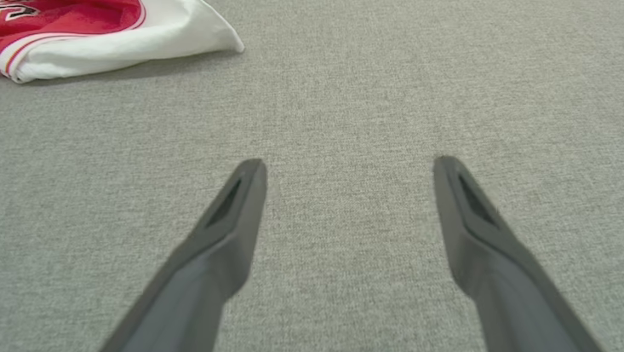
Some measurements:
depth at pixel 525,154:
208 millimetres.
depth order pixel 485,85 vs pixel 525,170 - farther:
Pixel 485,85.
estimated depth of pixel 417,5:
312 millimetres.
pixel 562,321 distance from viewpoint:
66 millimetres.
